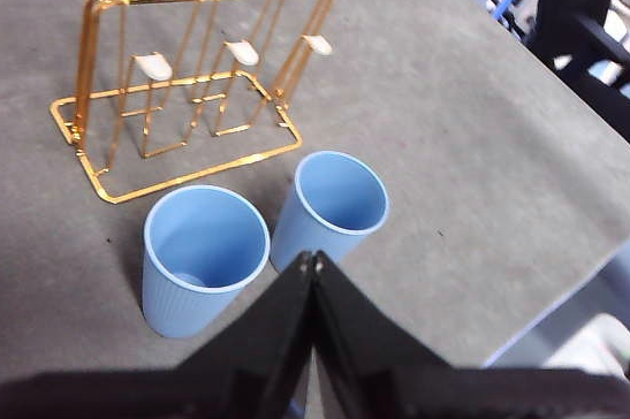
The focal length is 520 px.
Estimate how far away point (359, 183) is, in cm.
45.8
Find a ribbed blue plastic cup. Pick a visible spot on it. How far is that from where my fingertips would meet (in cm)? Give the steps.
Where the fingertips would meet: pixel (311, 268), depth ≈ 13.3 cm
Ribbed blue plastic cup: pixel (206, 237), depth ≈ 40.8 cm
Forward = object depth − fingertip depth = 40.8 − 13.3 = 27.5 cm
Right of the fingertips ≈ -8.2 cm
Down from the fingertips ≈ 3.1 cm
Total distance = √(forward² + right² + down²) = √(27.5² + (-8.2)² + 3.1²) = 28.9 cm
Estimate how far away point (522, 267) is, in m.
0.60
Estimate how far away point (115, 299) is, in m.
0.41
